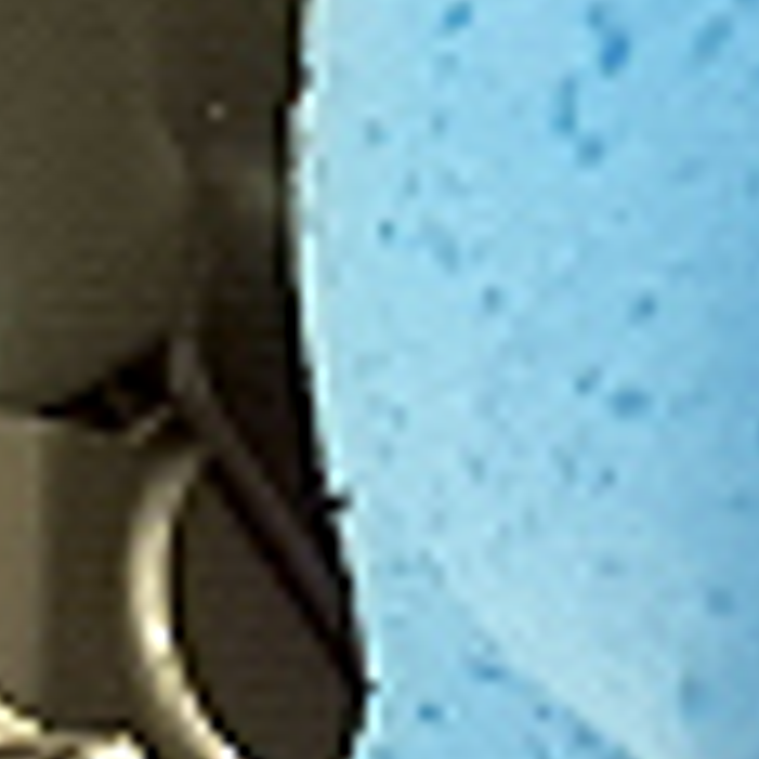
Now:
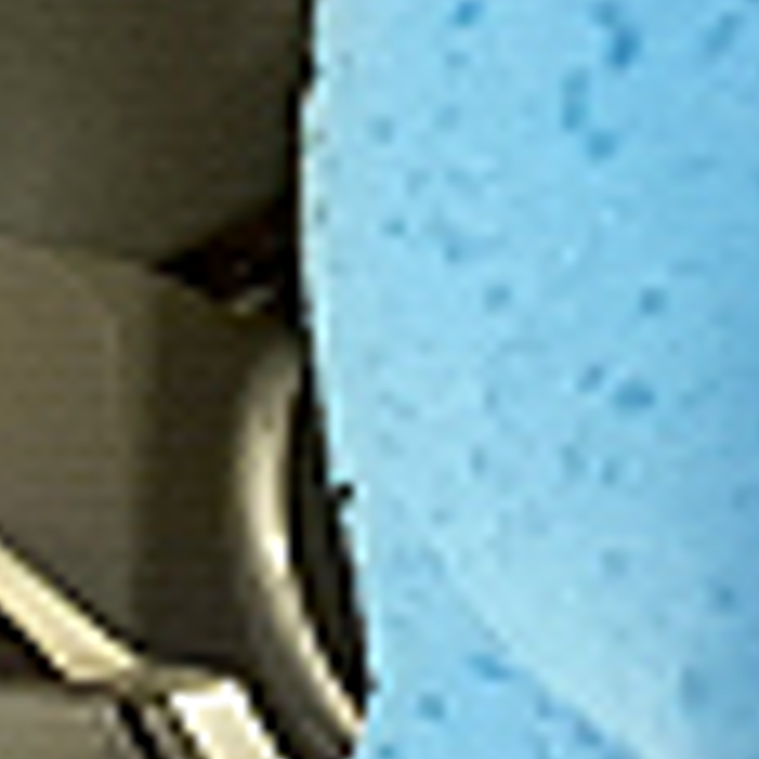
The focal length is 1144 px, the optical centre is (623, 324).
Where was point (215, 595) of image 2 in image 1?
[108, 672]
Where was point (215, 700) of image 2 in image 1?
[117, 753]
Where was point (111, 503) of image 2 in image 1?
[19, 609]
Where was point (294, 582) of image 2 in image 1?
[176, 658]
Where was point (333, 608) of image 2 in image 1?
[205, 677]
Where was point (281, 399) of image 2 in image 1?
[162, 511]
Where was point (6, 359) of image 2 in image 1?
out of view
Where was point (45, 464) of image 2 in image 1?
out of view
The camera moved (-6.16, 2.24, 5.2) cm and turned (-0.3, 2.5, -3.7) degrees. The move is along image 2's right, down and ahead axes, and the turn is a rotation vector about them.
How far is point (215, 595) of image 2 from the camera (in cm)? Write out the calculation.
In image 1: (108, 672)
Lens distortion: small
Without the rotation = (108, 672) rotated by (0.3, -2.5, 3.7) degrees = (26, 637)
Shift in x = 26 − 215 = -189 px
Pixels from centre = 26 − 623 = -597 px
Depth = (focal length × move right − pixels from centre × move ahead) ÷ shift = (1144 × (-6.16) − (-597) × 5.2) ÷ (-189) = (-7047.04 − (-3104.4)) ÷ (-189) = -3942.64 ÷ (-189) = 20.9 cm
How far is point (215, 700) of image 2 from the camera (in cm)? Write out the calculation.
In image 1: (117, 753)
Lens distortion: small
Without the rotation = (117, 753) rotated by (0.3, -2.5, 3.7) degrees = (30, 719)
Shift in x = 30 − 215 = -185 px
Pixels from centre = 30 − 623 = -593 px
Depth = (focal length × move right − pixels from centre × move ahead) ÷ shift = (1144 × (-6.16) − (-593) × 5.2) ÷ (-185) = (-7047.04 − (-3083.6)) ÷ (-185) = -3963.44 ÷ (-185) = 21.4 cm
